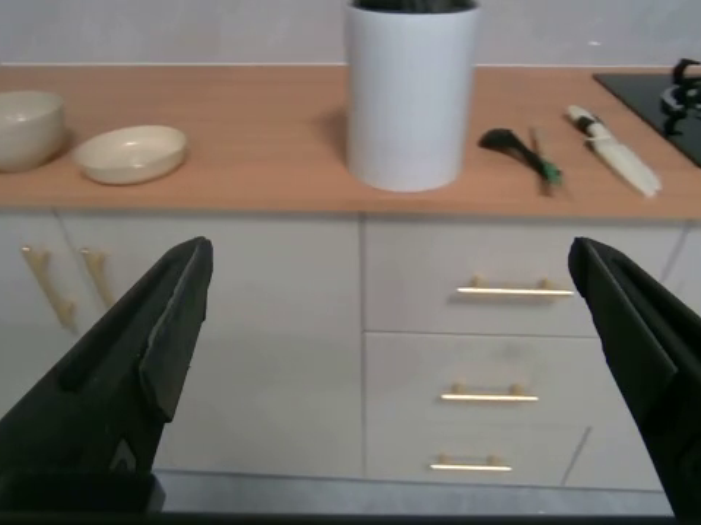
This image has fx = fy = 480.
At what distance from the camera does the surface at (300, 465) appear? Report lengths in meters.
0.946
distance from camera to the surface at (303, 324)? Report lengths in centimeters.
68.4
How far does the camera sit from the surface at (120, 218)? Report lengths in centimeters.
59.1
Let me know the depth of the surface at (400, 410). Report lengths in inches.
31.2
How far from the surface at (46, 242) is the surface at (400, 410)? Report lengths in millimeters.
575
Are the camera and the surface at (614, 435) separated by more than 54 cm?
Yes.
